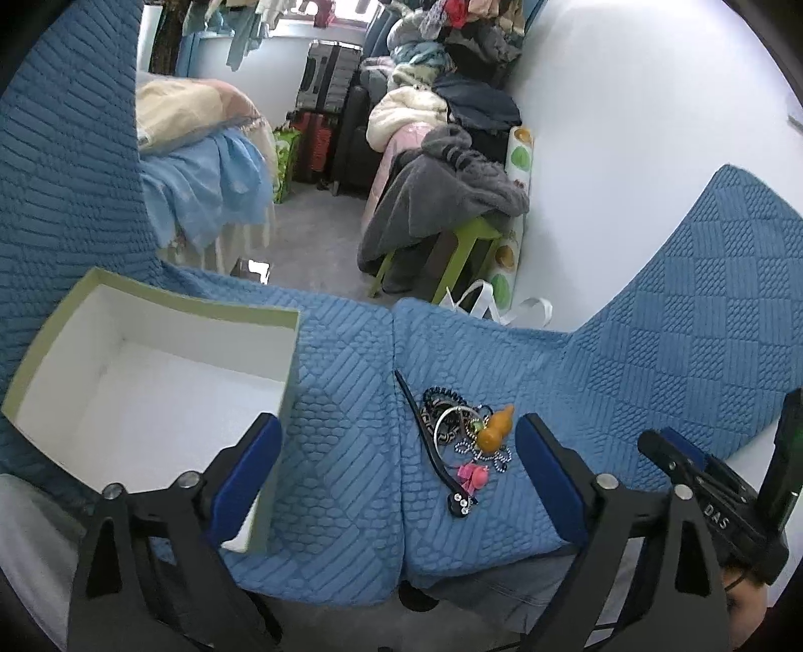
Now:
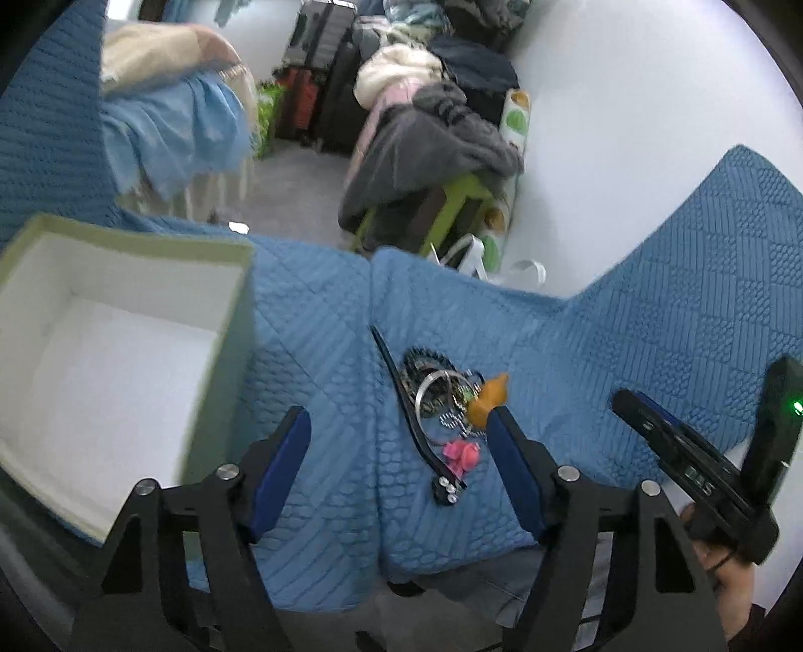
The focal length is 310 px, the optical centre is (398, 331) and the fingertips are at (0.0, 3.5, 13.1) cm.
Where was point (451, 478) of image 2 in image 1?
[464, 495]
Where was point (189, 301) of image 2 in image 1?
[242, 353]
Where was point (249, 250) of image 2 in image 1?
[297, 314]
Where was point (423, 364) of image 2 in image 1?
[439, 401]
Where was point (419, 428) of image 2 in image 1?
[436, 454]
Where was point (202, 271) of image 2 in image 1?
[256, 331]
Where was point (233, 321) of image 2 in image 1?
[290, 374]
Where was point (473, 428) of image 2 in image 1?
[482, 453]
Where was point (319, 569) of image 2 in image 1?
[355, 569]
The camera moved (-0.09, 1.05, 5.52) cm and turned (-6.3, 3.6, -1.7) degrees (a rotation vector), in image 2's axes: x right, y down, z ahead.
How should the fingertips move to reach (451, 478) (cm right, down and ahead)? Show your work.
Match in image 1: (464, 495)
Lens distortion: too large to triangulate
Estimated depth ≈ 22.9 cm
Right of the camera ≈ 4.3 cm
Down from the camera ≈ 12.1 cm
Offset = (right, down, depth) − fingertips = (4.3, 12.1, 22.9) − (0.0, 3.5, 13.1) = (4.3, 8.6, 9.8) cm
Between the fingers? no
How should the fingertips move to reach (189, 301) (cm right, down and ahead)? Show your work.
Match in image 1: (242, 353)
Lens distortion: too large to triangulate
Estimated depth ≈ 19.9 cm
Right of the camera ≈ -16.2 cm
Down from the camera ≈ -2.3 cm
Offset = (right, down, depth) − fingertips = (-16.2, -2.3, 19.9) − (0.0, 3.5, 13.1) = (-16.2, -5.8, 6.8) cm
Between the fingers? no
